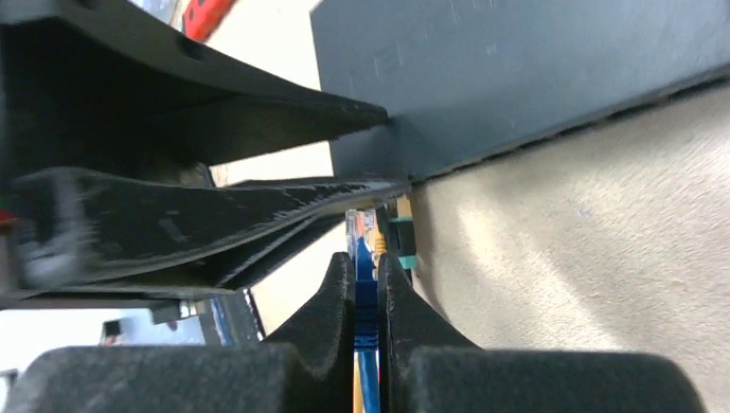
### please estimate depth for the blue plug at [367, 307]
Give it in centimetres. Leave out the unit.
9.7

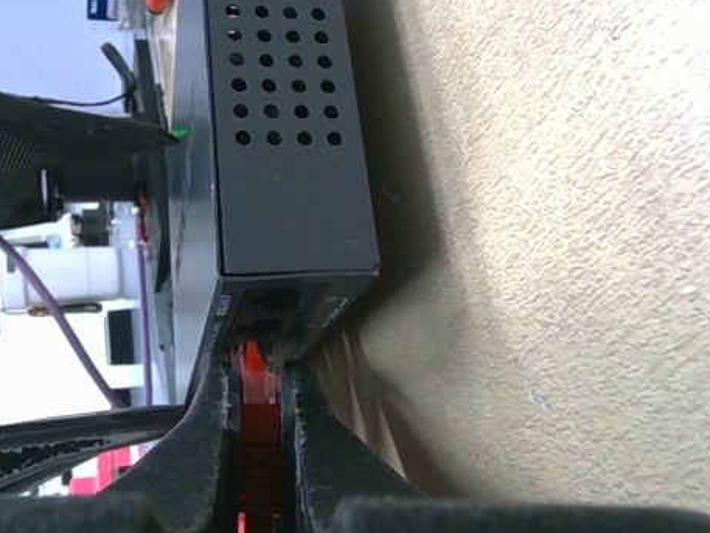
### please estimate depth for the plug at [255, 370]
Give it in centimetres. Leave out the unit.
12.8

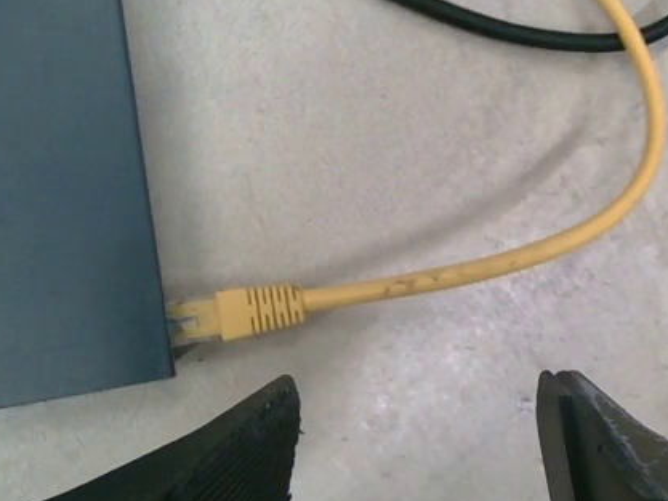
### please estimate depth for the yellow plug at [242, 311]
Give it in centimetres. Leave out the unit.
18.2

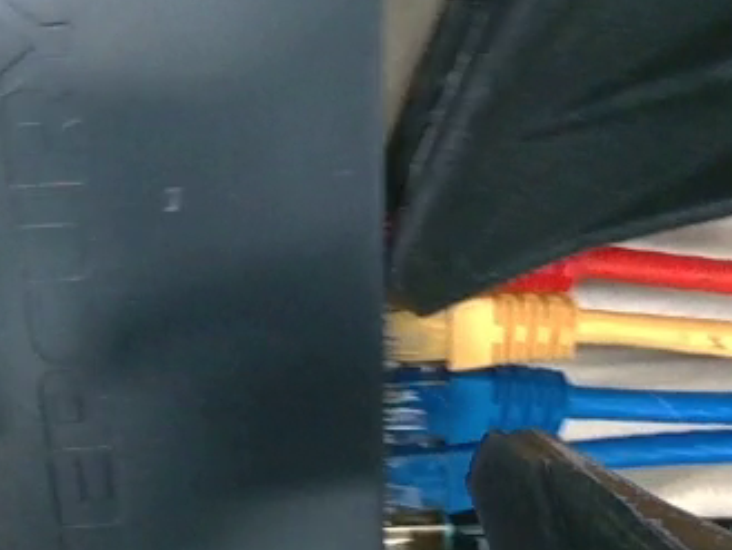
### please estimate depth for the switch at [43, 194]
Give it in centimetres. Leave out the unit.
14.0

